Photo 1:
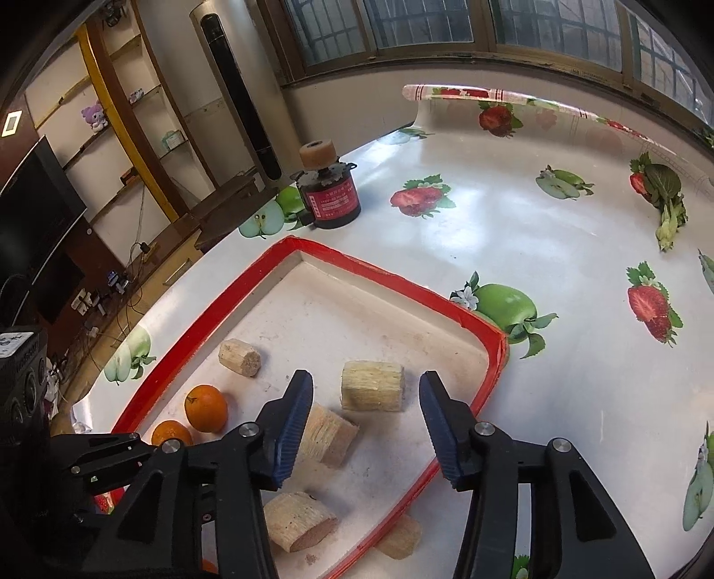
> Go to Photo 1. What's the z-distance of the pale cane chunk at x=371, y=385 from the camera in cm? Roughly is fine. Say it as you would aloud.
fourteen centimetres
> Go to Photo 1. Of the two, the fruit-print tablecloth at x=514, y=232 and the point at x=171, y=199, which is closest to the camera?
the fruit-print tablecloth at x=514, y=232
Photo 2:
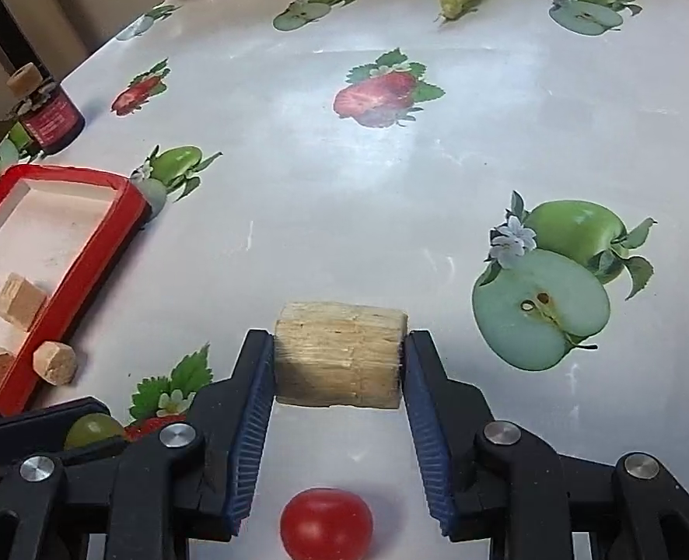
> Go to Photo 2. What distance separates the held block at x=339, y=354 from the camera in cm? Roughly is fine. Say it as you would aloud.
twelve centimetres
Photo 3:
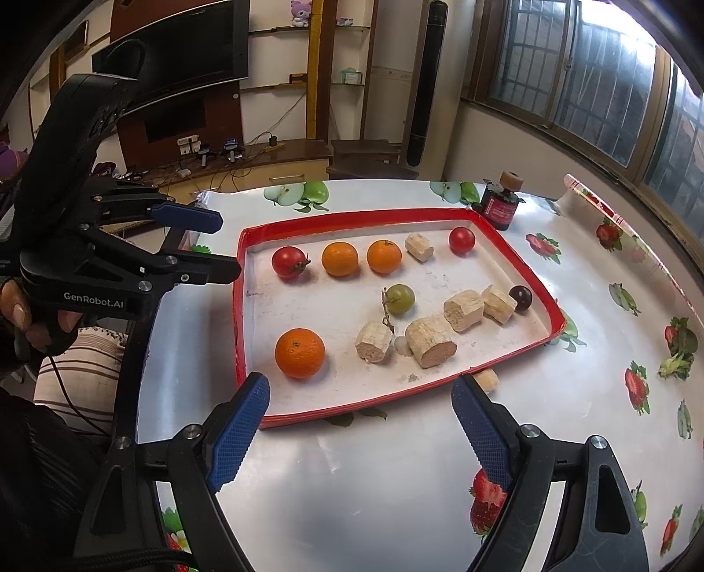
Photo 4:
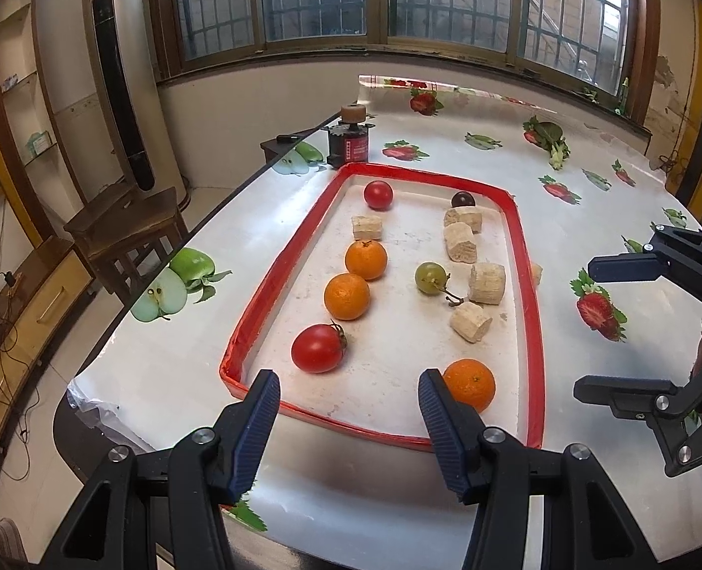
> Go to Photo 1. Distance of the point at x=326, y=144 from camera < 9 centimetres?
no
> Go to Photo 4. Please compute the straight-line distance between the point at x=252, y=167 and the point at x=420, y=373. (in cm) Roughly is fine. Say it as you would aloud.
one hundred eighty-five centimetres
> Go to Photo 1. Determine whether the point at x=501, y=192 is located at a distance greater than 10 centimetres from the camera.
yes
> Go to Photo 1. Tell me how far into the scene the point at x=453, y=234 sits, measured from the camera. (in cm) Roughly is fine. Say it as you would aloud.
twenty-four centimetres
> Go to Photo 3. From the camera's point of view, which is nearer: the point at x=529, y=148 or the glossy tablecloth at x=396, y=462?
the glossy tablecloth at x=396, y=462
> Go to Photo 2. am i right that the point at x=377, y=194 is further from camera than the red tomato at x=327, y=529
yes
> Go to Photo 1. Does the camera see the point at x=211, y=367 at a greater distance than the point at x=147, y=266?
no
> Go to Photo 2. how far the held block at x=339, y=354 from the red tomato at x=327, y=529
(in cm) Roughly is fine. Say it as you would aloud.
seven centimetres
